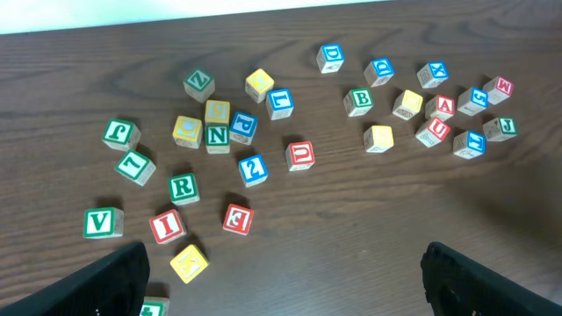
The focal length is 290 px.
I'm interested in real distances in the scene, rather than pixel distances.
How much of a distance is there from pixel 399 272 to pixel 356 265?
60mm

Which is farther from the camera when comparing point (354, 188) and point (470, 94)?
point (470, 94)

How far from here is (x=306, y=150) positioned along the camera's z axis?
1.231 feet

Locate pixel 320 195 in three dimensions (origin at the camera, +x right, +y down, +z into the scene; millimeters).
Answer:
(52, 51, 392)

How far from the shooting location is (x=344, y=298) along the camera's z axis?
35.7cm

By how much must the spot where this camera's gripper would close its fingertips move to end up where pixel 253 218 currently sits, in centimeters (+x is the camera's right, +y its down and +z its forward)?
(-3.7, 4.3, 27.2)

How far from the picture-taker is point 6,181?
0.33 meters

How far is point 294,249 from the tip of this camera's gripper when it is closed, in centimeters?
28.2

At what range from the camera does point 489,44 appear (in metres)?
0.54

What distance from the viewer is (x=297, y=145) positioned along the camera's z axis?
375 millimetres

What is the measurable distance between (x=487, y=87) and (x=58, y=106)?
660 mm

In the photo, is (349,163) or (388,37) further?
(388,37)

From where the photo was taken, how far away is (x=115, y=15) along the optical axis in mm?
408

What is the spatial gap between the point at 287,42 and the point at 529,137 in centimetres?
44.7

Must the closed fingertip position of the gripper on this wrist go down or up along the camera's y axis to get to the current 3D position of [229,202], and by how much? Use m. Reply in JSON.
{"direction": "down", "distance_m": 0.023}

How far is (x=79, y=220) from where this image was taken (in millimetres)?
332

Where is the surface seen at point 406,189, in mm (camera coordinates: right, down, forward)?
(180, 45, 417)

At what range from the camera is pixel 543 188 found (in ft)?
1.51

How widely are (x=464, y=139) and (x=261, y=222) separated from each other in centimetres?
33.0

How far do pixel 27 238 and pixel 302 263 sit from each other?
1.043 ft

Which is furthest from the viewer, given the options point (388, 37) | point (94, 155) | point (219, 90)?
point (388, 37)

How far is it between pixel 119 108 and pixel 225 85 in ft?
0.47

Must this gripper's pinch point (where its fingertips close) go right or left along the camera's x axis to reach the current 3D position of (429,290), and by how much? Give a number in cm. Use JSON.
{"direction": "right", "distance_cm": 4.7}

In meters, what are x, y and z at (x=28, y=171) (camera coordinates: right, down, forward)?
(-0.305, 0.016, 0.338)

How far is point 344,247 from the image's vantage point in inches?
14.80

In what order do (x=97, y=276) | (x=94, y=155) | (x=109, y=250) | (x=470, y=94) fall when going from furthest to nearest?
1. (x=470, y=94)
2. (x=94, y=155)
3. (x=109, y=250)
4. (x=97, y=276)
